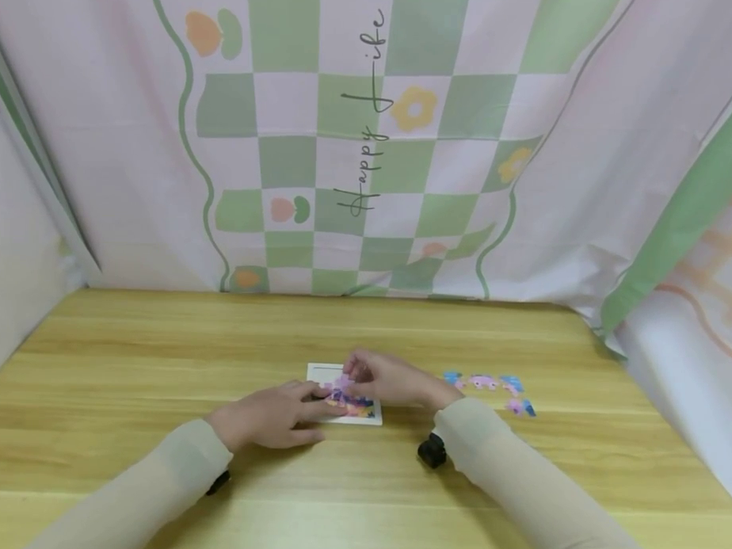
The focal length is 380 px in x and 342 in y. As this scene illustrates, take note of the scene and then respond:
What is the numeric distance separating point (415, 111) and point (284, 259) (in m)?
0.343

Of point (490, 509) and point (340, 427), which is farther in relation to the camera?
point (340, 427)

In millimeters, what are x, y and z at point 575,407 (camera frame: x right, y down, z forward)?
(305, 220, 611)

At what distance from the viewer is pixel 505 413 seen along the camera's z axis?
1.921 ft

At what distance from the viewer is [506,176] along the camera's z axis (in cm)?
60.2

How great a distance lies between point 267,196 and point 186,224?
0.158 meters

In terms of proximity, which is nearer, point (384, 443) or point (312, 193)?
point (384, 443)

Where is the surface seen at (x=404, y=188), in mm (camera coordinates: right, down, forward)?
(57, -145, 586)

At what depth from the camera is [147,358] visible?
0.573 m

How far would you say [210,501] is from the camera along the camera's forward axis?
0.414 metres

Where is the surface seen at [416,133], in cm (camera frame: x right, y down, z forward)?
(6.6, -21.3, 52.8)

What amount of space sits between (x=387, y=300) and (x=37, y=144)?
661mm

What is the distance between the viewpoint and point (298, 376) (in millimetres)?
586

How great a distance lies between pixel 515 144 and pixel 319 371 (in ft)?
1.514

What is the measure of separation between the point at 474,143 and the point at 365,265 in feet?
0.905

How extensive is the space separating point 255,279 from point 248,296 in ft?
0.174

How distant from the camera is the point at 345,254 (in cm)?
67.3

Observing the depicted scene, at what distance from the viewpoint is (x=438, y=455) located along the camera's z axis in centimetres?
47.5

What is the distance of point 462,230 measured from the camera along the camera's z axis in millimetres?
661

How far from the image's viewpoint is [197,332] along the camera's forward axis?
0.636m

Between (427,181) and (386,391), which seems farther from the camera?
(427,181)
